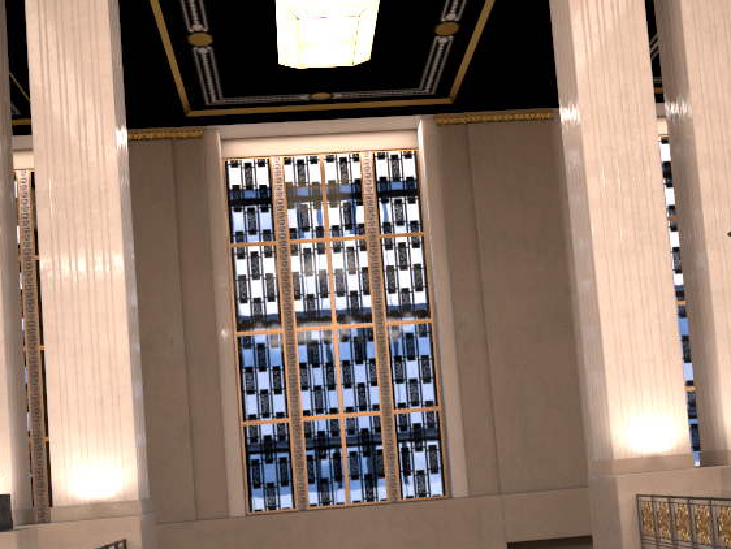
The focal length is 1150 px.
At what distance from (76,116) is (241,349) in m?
7.52

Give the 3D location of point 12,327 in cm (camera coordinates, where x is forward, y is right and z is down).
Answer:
(1001, -304, 46)

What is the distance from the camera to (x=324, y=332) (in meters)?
17.2

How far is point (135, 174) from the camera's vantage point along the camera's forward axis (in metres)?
16.8

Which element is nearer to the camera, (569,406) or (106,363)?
(106,363)

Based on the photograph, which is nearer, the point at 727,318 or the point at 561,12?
the point at 727,318

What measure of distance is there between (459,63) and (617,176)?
5.79 metres

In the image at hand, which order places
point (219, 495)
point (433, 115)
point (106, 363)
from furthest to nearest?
1. point (433, 115)
2. point (219, 495)
3. point (106, 363)

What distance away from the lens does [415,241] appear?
57.6 ft

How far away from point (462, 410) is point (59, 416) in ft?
26.3

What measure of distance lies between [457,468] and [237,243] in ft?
15.5

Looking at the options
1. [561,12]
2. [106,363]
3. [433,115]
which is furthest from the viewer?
[433,115]

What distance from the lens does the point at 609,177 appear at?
10229 millimetres

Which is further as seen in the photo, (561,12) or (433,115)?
(433,115)

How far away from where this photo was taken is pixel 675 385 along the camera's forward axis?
9.93 m

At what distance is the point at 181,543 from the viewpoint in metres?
15.6

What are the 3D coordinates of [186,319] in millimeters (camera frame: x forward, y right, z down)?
(16541, -2557, 655)

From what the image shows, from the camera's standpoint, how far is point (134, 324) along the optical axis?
1017 centimetres

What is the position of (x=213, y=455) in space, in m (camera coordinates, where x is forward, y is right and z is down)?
(16.22, -2.15, 2.58)

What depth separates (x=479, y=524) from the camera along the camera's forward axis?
626 inches

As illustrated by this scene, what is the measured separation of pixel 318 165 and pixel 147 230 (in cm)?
280

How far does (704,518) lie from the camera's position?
25.8ft

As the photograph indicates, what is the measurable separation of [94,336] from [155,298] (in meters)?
6.84
